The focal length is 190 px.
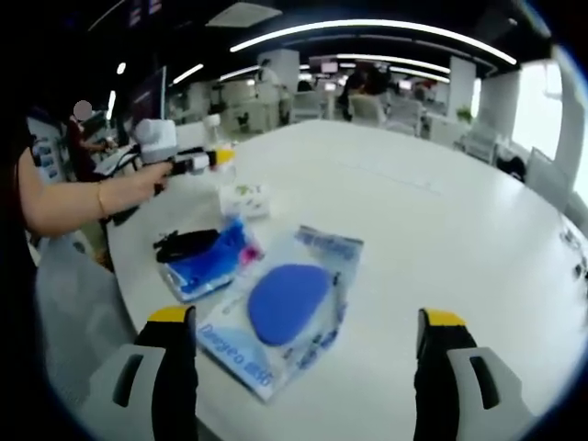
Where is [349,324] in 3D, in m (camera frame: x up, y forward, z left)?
(-0.110, 0.188, -0.050)

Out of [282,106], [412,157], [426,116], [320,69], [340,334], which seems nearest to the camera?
[340,334]

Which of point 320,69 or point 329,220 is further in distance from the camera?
point 320,69

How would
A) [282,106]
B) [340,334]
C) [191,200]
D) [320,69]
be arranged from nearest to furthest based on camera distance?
[340,334], [191,200], [320,69], [282,106]

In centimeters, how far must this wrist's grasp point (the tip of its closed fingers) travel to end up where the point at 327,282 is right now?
9.7

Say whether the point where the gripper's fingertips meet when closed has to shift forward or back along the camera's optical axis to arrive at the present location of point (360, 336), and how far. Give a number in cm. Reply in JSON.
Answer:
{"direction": "forward", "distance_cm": 4.8}

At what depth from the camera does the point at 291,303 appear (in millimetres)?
201

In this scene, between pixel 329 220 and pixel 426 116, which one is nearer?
pixel 329 220

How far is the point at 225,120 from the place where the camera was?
4132mm

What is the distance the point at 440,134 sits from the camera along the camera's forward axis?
2.15 meters

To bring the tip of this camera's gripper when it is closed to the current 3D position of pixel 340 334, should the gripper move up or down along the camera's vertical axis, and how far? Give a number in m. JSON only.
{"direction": "down", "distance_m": 0.062}

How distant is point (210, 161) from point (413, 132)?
2.76 metres

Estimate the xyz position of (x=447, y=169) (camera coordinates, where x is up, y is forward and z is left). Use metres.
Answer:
(0.185, 0.510, -0.489)

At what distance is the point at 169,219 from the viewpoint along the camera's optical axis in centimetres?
35.3

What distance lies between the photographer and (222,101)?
3.96 metres

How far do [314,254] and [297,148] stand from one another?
477 millimetres

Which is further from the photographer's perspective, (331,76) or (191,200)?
(331,76)

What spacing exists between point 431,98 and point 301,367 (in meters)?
5.46

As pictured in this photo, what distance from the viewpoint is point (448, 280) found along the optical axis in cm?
21.3

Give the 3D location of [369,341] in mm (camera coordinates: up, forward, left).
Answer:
(-124, 170, -70)

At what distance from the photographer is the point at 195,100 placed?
12.228 feet

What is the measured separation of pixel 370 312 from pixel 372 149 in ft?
1.89

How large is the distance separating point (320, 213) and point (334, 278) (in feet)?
0.47

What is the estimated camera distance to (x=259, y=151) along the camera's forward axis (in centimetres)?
63.1

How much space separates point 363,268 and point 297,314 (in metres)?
0.11

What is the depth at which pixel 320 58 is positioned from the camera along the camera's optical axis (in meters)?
2.48

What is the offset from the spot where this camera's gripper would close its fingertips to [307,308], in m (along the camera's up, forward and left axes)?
(-0.036, 0.069, 0.008)
